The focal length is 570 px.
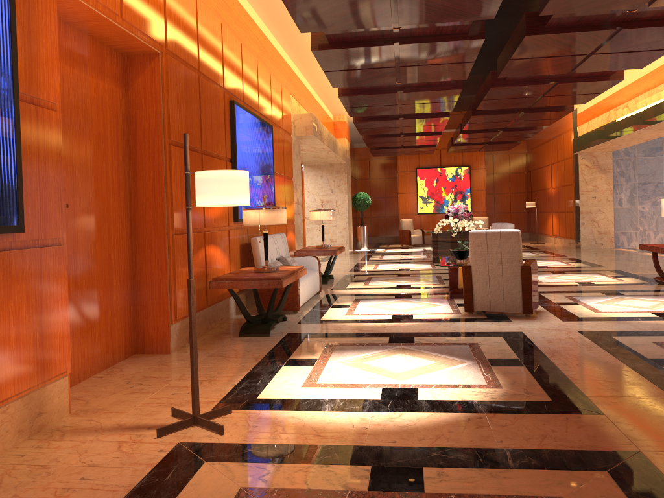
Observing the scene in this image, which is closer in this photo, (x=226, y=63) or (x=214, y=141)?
(x=214, y=141)

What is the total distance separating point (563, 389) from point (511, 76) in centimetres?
652

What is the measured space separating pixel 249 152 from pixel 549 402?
5080mm

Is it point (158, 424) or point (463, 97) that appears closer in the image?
point (158, 424)

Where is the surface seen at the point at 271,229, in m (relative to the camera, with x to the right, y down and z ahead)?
(-0.92, 0.06, 8.76)

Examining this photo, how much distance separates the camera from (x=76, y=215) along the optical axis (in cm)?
425

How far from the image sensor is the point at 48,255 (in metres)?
3.31

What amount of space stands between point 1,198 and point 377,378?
8.61ft

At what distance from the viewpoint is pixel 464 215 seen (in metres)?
13.3

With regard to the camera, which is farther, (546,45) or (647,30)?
(546,45)

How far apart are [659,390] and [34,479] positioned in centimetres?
358

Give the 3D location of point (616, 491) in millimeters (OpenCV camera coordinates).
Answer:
(1167, 1089, 2359)

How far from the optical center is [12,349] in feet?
9.78

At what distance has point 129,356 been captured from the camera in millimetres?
4981

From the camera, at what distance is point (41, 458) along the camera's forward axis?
2.88 meters

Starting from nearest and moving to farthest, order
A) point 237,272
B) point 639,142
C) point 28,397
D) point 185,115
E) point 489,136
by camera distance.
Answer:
point 28,397 → point 185,115 → point 237,272 → point 639,142 → point 489,136

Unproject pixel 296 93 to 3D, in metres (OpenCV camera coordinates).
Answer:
(-0.70, -2.61, 11.32)

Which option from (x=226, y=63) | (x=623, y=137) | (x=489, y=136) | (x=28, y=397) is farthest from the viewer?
(x=489, y=136)

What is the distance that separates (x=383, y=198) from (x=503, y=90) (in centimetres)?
1392

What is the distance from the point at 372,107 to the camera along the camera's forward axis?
1130 cm

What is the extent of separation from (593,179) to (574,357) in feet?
43.4

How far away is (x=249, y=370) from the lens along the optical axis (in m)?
4.42

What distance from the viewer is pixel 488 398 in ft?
11.7
